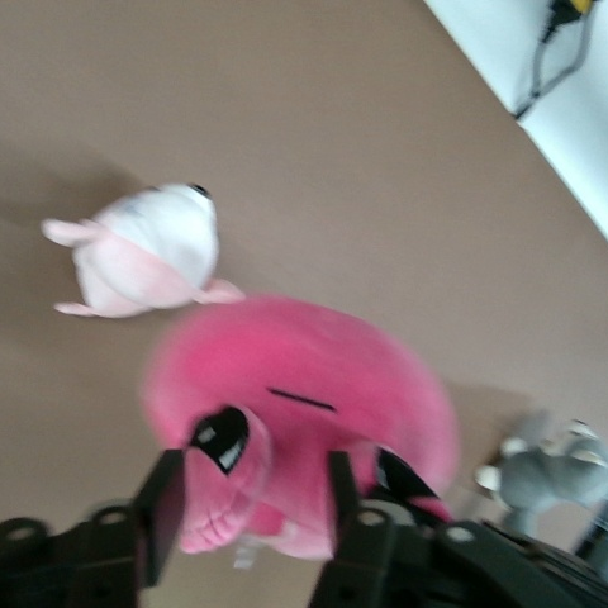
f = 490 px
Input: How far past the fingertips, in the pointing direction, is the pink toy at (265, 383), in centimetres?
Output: 5.2 cm.
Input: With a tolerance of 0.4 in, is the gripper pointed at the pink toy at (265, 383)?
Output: No.
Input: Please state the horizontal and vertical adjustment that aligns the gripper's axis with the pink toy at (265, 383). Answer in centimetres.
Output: Right by 0.2 cm / up by 2.6 cm.
